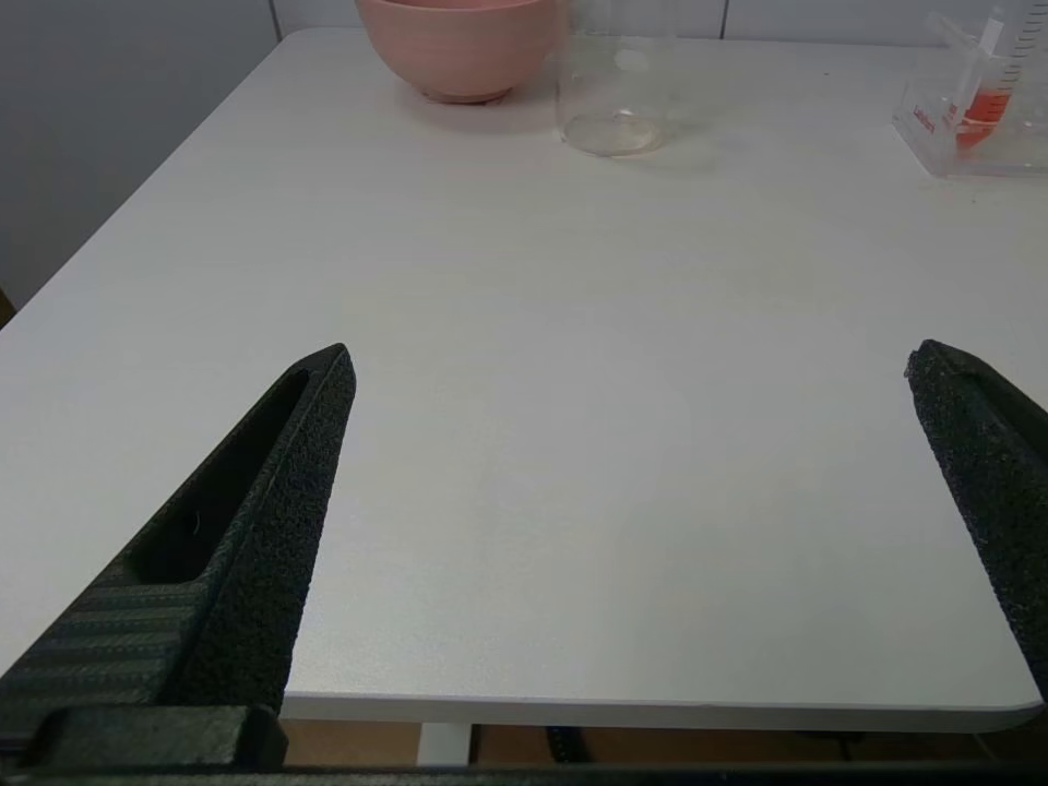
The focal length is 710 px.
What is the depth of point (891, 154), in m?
0.46
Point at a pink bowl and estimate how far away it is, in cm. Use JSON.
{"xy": [467, 47], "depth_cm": 45.8}
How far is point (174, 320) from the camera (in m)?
0.33
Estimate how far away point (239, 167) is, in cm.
44.0
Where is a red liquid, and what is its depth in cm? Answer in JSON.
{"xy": [991, 102], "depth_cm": 43.6}
